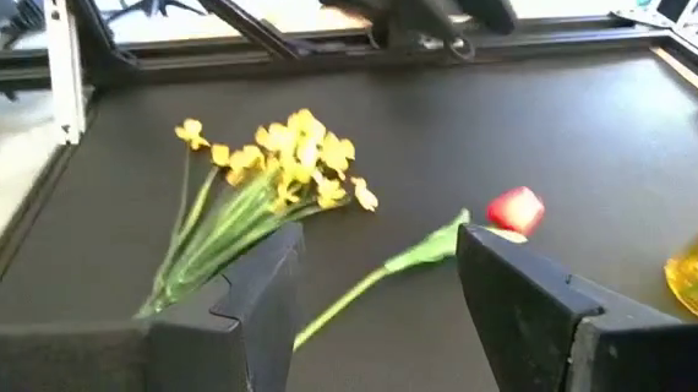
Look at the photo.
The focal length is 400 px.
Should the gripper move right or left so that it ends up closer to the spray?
left

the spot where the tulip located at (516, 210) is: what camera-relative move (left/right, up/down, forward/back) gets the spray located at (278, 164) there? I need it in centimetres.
18.5 to the right, 3.4 down and 4.0 back

